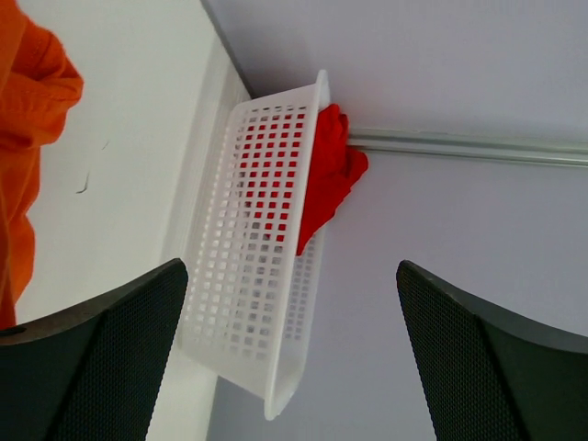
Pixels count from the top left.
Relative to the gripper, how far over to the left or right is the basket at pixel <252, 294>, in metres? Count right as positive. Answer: -0.036
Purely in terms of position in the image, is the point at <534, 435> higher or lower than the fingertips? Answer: lower
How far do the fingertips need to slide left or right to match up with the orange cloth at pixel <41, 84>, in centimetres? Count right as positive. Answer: -10.7
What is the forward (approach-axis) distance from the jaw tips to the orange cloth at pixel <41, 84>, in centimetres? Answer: 6.1
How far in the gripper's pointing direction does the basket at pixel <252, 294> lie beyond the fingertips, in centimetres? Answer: 7.2
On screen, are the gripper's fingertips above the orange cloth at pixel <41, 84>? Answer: no
